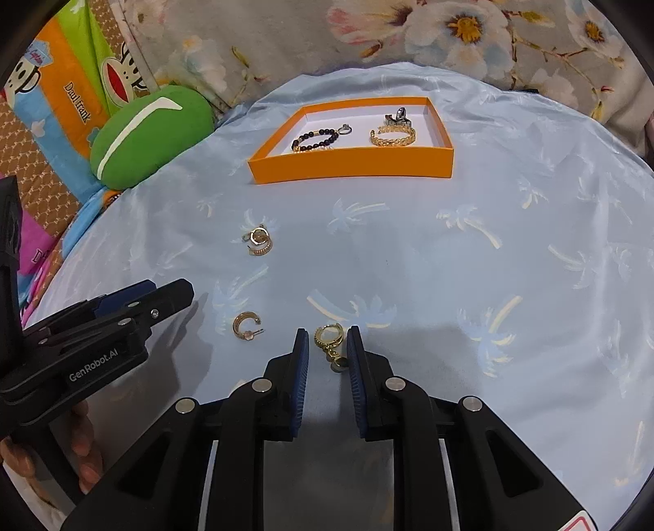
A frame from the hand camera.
Find the distance between the dangly gold earring at column 330, row 345 and the green cushion at column 149, row 137.
[a] 13.6 inches
[b] 24.4 inches
b
How far into the scene is the orange box at column 352, row 163, counting from the camera?
[a] 20.3 inches
[b] 13.3 inches
[c] 31.2 inches
[d] 8.6 inches
d
In this image, which is closer: the green cushion at column 149, row 137 or the dangly gold earring at column 330, row 345?
[a] the dangly gold earring
[b] the green cushion
a
Is point column 302, row 134 nearer to the point the photo was taken from than point column 233, row 338?
[a] No
[b] Yes
a
What depth would a depth sensor at the camera report for point column 332, row 302?
[a] 5.7 inches
[b] 11.3 inches
[c] 2.9 inches
[d] 1.5 inches
a
How far is the light blue palm-print cloth at column 491, row 266 to the orange box at column 352, row 163?
[a] 1.5 inches
[b] 6.0 inches
[c] 2.3 inches
[d] 3.7 inches
b
From where the camera stands, is point column 310, row 186 or point column 215, row 334 closer?
[a] point column 215, row 334
[b] point column 310, row 186
a
Tell me the distance from the viewpoint to the light blue palm-print cloth at column 491, row 266.
[a] 3.1 inches
[b] 5.4 inches
b
